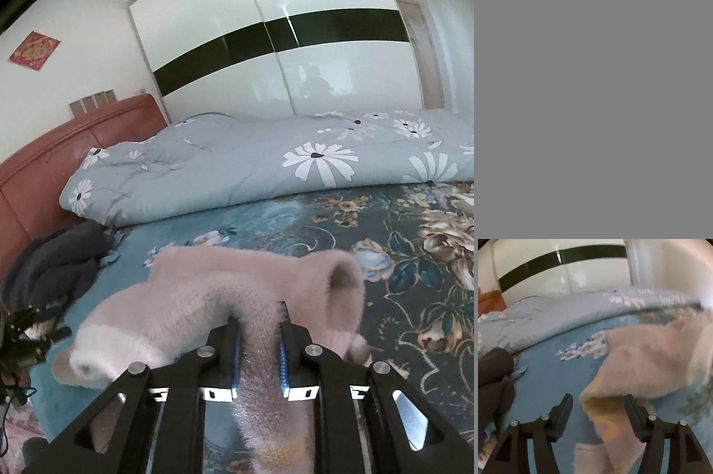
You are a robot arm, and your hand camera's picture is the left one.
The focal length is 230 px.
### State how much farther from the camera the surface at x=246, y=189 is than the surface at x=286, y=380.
45.7 cm

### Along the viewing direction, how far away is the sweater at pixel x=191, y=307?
12.7 cm

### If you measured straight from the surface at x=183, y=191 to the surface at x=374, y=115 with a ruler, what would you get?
96.4 cm

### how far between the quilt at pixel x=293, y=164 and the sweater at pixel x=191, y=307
45.0 cm

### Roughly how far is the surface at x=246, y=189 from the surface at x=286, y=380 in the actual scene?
48.6 cm

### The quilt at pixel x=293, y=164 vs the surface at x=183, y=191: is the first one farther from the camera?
Nope

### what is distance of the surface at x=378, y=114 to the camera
82.7 cm

